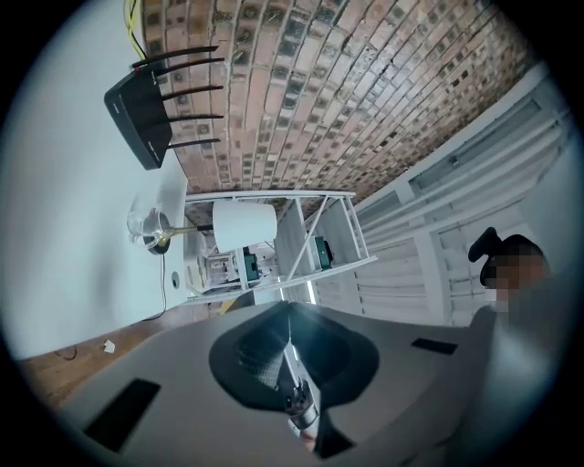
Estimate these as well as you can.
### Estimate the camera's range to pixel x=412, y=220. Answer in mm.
1358

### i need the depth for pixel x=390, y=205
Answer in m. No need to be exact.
1.90

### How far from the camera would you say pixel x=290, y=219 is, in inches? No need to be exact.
53

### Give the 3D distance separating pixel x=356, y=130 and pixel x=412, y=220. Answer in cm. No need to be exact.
140

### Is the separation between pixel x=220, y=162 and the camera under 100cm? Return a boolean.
true

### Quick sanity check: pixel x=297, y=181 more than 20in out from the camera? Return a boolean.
true

